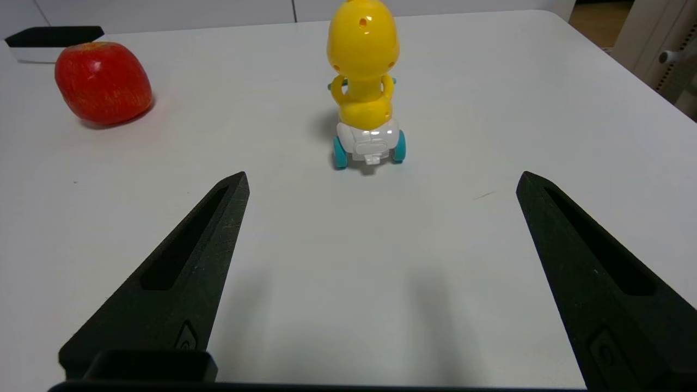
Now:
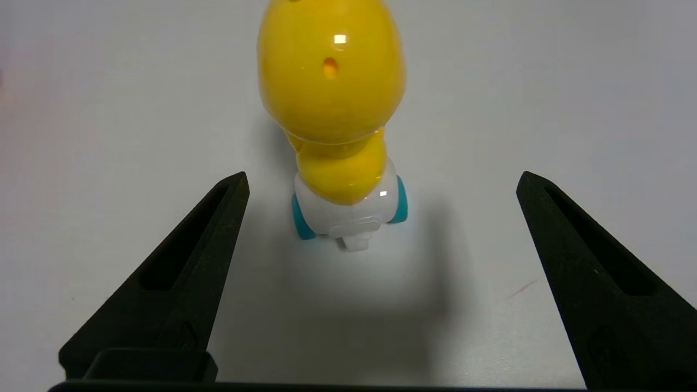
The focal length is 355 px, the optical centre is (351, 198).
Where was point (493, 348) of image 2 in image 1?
[462, 223]
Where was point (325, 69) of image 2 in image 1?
[360, 27]
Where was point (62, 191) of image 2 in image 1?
[186, 147]
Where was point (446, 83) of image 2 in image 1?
[436, 103]
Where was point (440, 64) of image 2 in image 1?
[433, 95]
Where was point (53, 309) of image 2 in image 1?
[173, 198]
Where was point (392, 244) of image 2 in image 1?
[396, 174]
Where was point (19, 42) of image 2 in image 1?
[170, 86]
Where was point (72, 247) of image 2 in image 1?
[188, 172]
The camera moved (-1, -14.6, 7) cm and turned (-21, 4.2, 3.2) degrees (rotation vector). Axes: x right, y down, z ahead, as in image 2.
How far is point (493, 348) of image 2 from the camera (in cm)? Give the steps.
Match in image 1: (462, 223)
Lens distortion: small
Without the rotation = (462, 223) rotated by (21, -4.2, -3.2) degrees = (436, 85)
Disparity in y = 85 - 348 = -263 px
Pixels from centre = 85 - 198 = -113 px
Depth = (focal length * move down - pixels from centre * move ahead) / disparity = (355 * (-14.6) - (-113) * 7) / (-263) = (-5183 - (-791)) / (-263) = -4392 / (-263) = 16.7 cm
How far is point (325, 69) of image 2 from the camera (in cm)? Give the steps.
Match in image 1: (360, 27)
Lens distortion: small
Without the rotation = (360, 27) rotated by (21, -4.2, -3.2) degrees = (315, -179)
Disparity in y = -179 - 69 = -248 px
Pixels from centre = -179 - 198 = -377 px
Depth = (focal length * move down - pixels from centre * move ahead) / disparity = (355 * (-14.6) - (-377) * 7) / (-248) = (-5183 - (-2639)) / (-248) = -2544 / (-248) = 10.3 cm
